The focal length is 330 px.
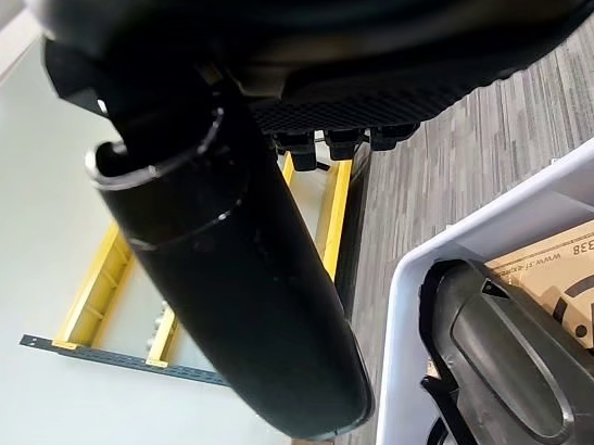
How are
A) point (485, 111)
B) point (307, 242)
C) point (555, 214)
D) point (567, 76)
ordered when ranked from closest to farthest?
point (307, 242) → point (555, 214) → point (567, 76) → point (485, 111)

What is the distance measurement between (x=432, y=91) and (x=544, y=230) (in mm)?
327

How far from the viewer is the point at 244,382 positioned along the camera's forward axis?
0.07 metres

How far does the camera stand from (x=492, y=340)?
0.29 m

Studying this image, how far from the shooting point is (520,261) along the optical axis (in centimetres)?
32.1

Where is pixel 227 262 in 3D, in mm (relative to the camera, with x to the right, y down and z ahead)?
(-12, 7, 58)

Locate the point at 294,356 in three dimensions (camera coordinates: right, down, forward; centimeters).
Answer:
(-0.1, 2.9, 6.9)

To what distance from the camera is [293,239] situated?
64mm

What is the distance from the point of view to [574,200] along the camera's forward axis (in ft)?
0.89

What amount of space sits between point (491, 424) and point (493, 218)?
0.626 feet

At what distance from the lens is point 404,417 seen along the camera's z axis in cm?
40.9

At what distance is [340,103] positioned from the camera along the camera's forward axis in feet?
0.22

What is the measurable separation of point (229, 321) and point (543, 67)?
1.27 m

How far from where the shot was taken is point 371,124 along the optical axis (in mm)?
80

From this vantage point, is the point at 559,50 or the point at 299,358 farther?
the point at 559,50

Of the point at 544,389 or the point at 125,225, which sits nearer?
the point at 125,225

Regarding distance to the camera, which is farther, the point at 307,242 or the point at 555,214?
the point at 555,214

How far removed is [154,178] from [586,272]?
0.33 m

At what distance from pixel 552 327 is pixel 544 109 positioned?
3.050ft

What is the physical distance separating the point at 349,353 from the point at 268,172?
1.89 inches

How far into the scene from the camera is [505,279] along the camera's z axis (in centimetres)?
33.0

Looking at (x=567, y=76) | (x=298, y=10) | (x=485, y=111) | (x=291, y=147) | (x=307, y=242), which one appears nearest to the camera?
(x=298, y=10)

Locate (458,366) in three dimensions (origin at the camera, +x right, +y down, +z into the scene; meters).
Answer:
(0.167, 0.148, 0.326)
